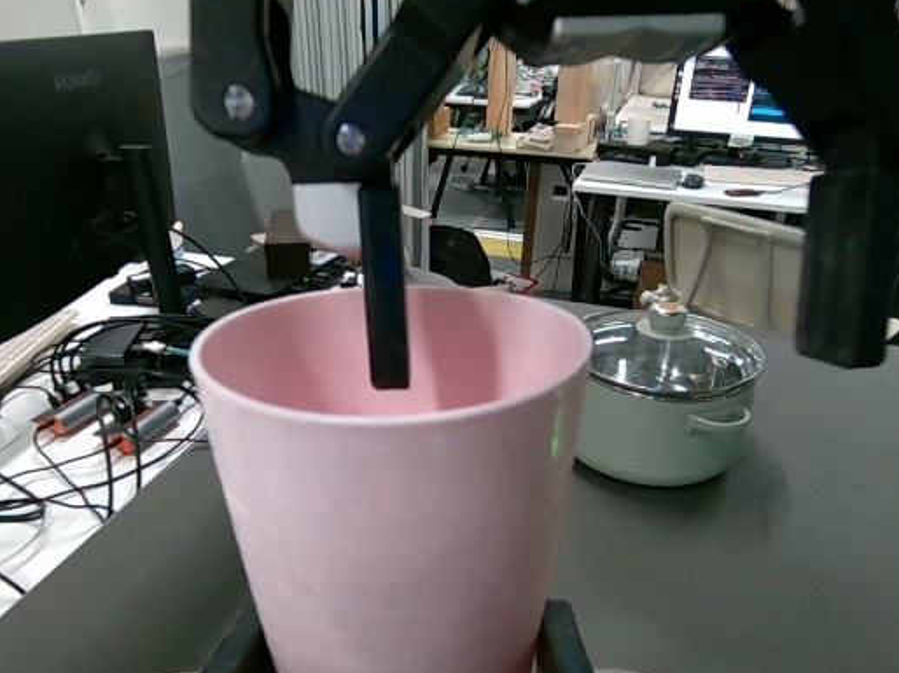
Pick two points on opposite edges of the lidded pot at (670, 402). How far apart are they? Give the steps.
Actual span ≈ 21.9 cm
Edge pixels: (664, 487), (676, 302)
Span in pixels = √((676 − 664)² + (487 − 302)²) = 185 px
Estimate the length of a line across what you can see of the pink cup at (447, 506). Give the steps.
Actual span ≈ 5.8 cm
Edge pixels: (244, 559), (571, 475)
Span in pixels = √((571 − 244)² + (559 − 475)²) = 338 px
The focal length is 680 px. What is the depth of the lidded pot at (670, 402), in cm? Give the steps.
Depth = focal length × actual span ÷ span in pixels = 680 × 21.9 ÷ 185 = 80.5 cm
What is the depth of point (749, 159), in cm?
241.6
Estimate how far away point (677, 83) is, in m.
2.407
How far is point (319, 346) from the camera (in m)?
0.147
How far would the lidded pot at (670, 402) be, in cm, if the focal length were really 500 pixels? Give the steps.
Depth = focal length × actual span ÷ span in pixels = 500 × 21.9 ÷ 185 = 59.2 cm
